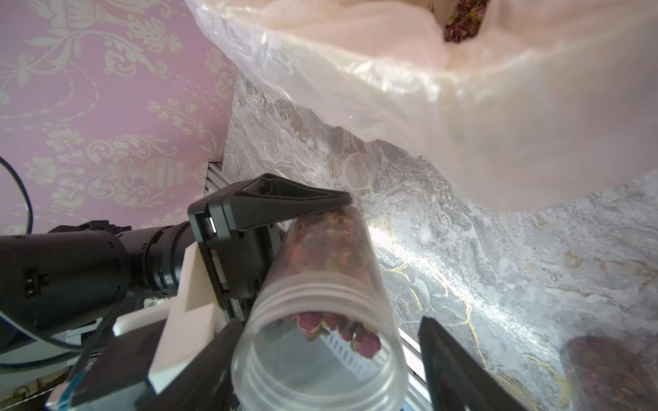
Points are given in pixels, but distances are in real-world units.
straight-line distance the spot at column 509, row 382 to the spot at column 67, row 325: 0.406m.
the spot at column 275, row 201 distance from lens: 0.146m.
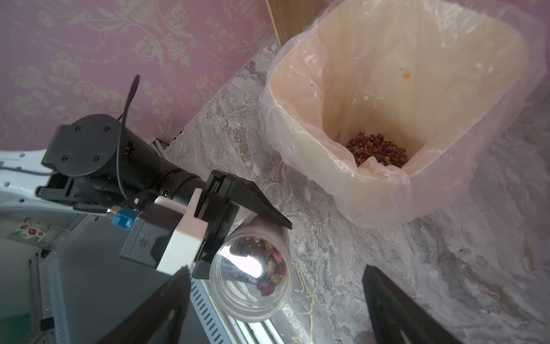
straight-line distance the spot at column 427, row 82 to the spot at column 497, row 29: 0.092m.
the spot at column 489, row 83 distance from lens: 0.189m.
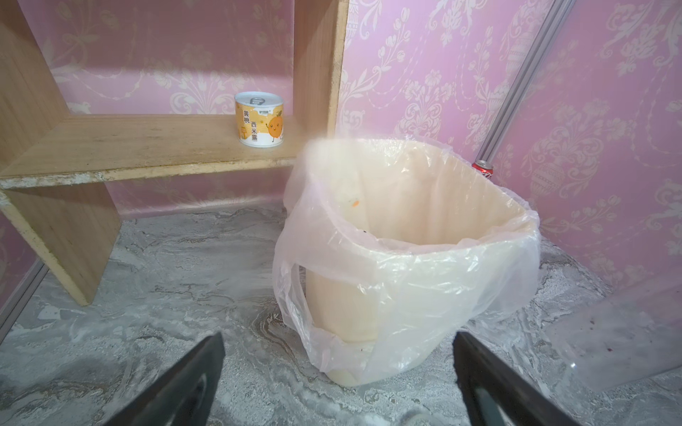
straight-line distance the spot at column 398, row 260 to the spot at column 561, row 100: 0.833m.
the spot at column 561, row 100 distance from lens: 0.667m.
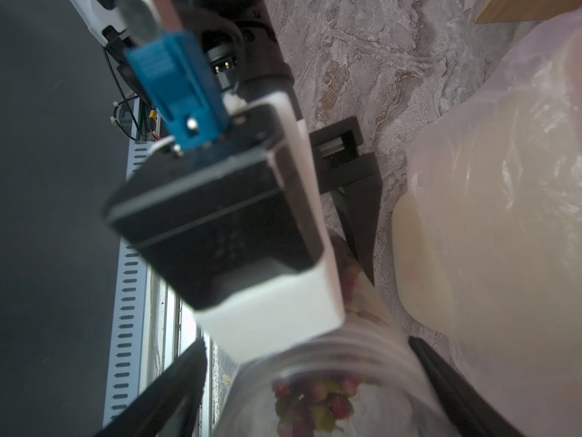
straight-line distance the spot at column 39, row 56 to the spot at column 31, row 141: 0.149m.
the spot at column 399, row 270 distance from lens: 0.331m.
